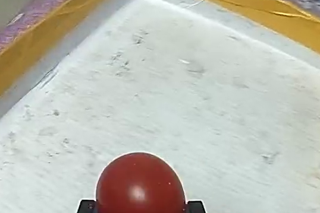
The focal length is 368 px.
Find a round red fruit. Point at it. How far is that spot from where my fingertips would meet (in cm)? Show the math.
Where the fingertips would meet: pixel (140, 211), depth ≈ 13.1 cm
Round red fruit: pixel (141, 209), depth ≈ 10.4 cm
Forward = object depth − fingertip depth = 10.4 − 13.1 = -2.7 cm
Right of the fingertips ≈ 0.0 cm
Down from the fingertips ≈ -0.8 cm
Distance = √(forward² + right² + down²) = √((-2.7)² + 0.0² + (-0.8)²) = 2.8 cm
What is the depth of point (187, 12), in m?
0.306
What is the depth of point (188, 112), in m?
0.227
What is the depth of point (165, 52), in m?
0.264
